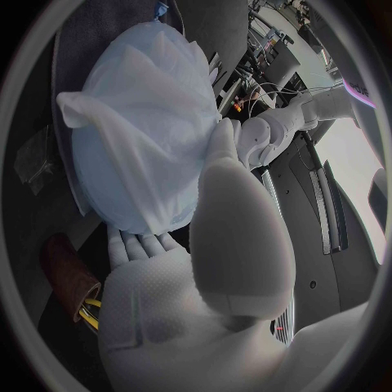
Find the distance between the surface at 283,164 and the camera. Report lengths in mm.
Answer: Roughly 1957 mm.
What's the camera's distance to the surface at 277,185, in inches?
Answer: Roughly 74.7 in from the viewpoint.
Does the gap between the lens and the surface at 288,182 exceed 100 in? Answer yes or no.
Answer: No.
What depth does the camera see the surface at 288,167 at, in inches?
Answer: It's about 69.8 in away.
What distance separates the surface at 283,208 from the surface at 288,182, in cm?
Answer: It comes to 48.3 cm.
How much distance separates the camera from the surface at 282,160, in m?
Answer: Maybe 2.063 m.
